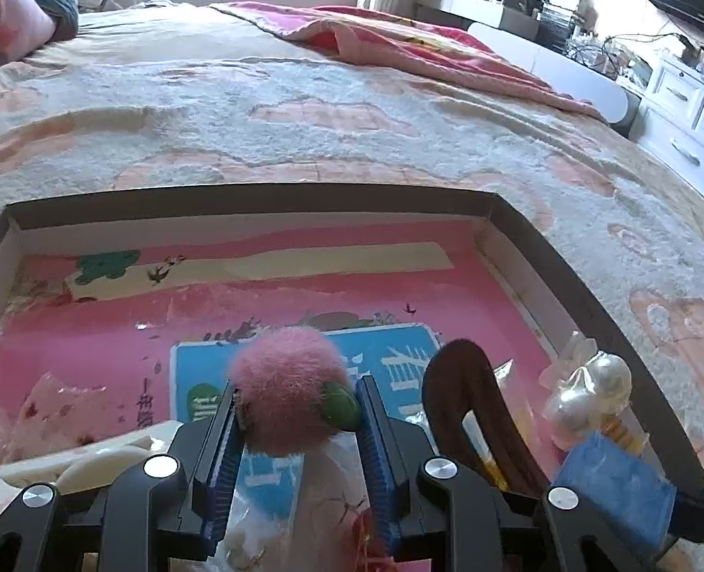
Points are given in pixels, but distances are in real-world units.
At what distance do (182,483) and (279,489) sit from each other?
0.065 m

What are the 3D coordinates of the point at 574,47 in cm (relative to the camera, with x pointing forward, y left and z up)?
(168.0, -121.3, 122.9)

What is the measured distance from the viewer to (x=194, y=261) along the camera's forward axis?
0.207 m

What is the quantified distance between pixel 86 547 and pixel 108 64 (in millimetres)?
671

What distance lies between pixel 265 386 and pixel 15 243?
0.179m

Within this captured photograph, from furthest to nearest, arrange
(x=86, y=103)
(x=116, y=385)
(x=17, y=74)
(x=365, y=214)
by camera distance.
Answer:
(x=17, y=74) > (x=86, y=103) > (x=365, y=214) > (x=116, y=385)

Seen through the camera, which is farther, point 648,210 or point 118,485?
point 648,210

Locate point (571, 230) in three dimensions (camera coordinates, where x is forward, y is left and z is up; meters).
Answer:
(0.339, -0.202, 0.050)

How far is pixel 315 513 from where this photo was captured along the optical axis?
100mm

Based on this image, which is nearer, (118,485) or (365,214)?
(118,485)

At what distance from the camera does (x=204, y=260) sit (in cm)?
20.8

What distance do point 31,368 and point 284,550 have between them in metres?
0.129

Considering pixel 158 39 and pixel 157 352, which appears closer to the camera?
pixel 157 352

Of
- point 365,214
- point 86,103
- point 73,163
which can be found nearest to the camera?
point 365,214

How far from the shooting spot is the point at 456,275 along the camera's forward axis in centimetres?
24.4

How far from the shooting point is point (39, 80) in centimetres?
41.5

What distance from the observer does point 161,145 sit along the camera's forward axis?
0.998 ft

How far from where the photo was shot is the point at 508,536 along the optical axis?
0.065 m

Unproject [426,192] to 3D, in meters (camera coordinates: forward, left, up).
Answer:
(0.247, -0.047, 0.057)

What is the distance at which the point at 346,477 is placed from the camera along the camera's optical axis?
109 mm

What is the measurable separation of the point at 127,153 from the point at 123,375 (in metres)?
0.221

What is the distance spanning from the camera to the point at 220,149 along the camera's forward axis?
0.313 m

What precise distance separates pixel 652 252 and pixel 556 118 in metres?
0.447
